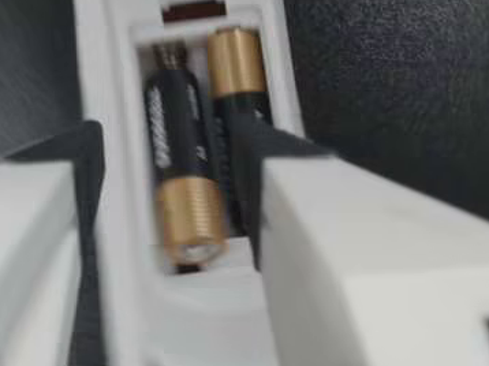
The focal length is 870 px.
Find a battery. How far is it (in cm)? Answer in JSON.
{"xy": [189, 206], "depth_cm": 20.0}
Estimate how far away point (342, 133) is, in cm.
22.9
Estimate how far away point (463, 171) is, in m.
0.224
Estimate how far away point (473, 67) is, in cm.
22.9
